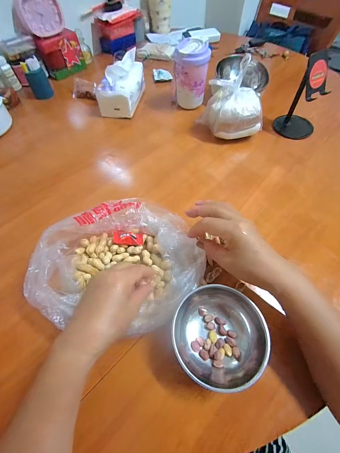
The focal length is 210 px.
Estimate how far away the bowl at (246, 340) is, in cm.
28.8
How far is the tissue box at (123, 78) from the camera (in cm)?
58.9
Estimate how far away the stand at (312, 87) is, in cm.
48.9
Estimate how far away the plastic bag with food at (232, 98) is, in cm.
49.8
